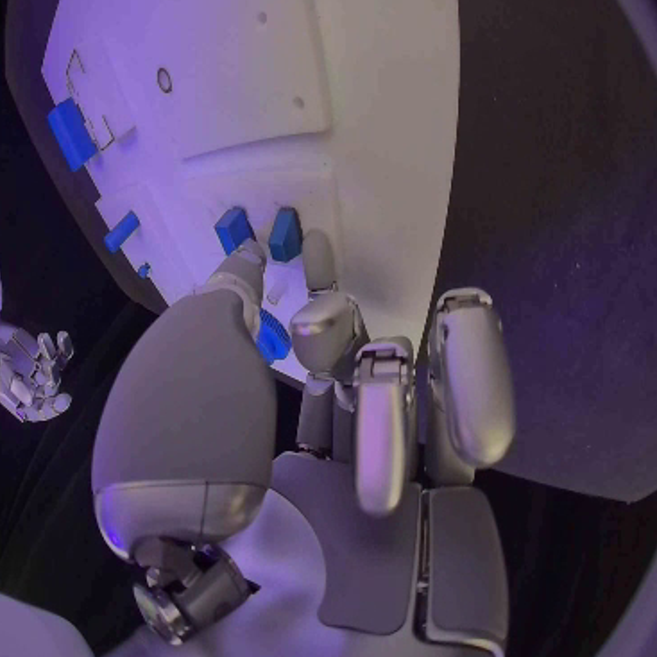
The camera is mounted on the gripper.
(1) Which has the lower depth value, the surface at (421, 287) or the surface at (391, 162)?
Solution: surface at (391, 162)
(2) Need to know the nearer one: the surface at (210, 102) or the surface at (192, 212).
Solution: surface at (210, 102)
(3) how about the surface at (262, 70), is it farther than 0.2 meters from the camera
Solution: no
(4) Give an estimate of the distance between the surface at (364, 111) and the surface at (262, 70). Measure in metres.
Solution: 0.043
(5) Looking at this photo, what's the depth of the surface at (106, 136)? Measure in metres.
Solution: 0.105
(6) Tell me the distance from the viewpoint to the surface at (364, 111). Measure in metres.
Solution: 0.078
(7) How far is the surface at (421, 287) away from the surface at (210, 102)? Measure in metres.
Solution: 0.130
